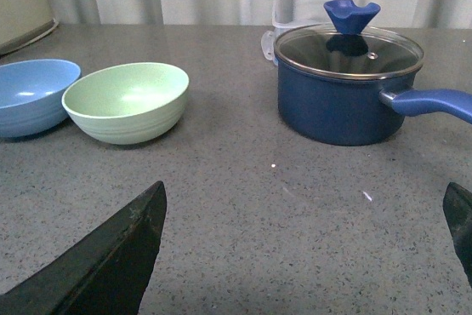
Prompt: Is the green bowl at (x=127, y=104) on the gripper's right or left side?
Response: Left

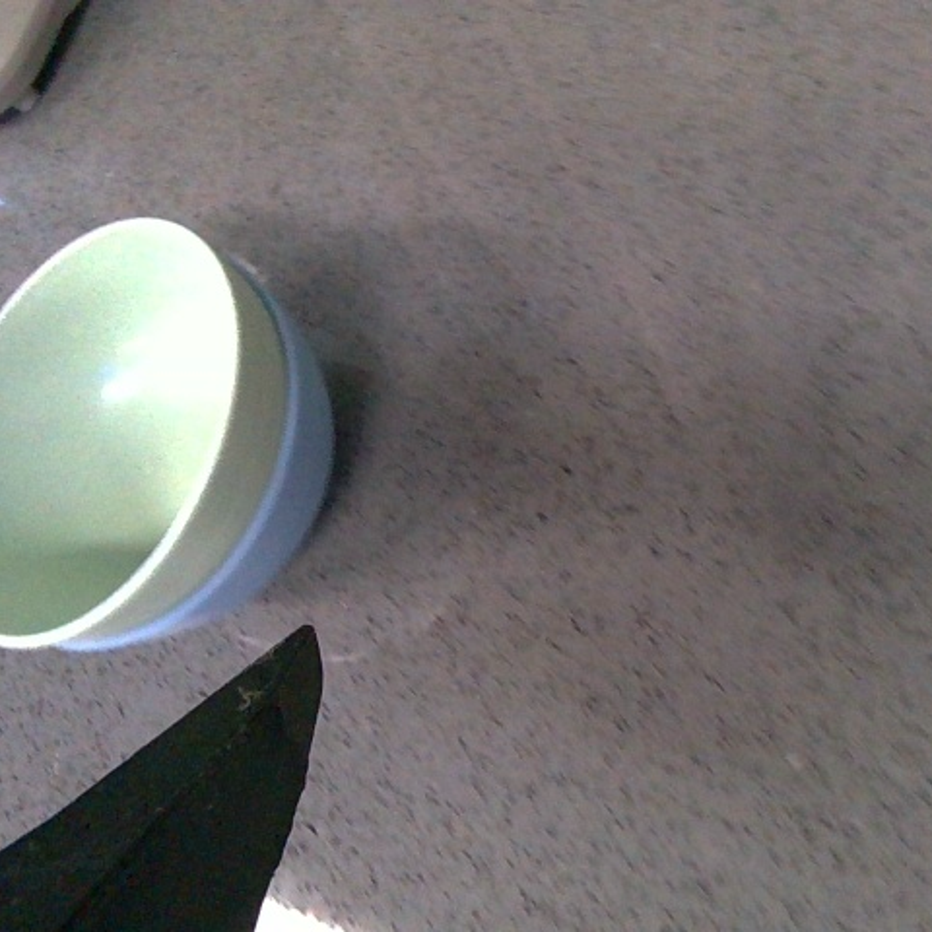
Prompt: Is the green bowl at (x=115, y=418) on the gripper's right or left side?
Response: Left

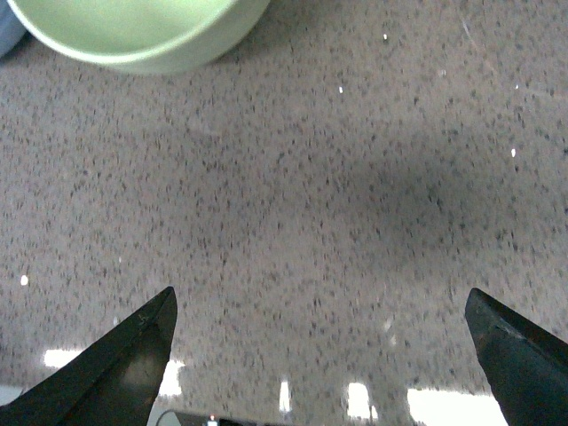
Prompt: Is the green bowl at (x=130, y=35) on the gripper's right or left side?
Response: Left

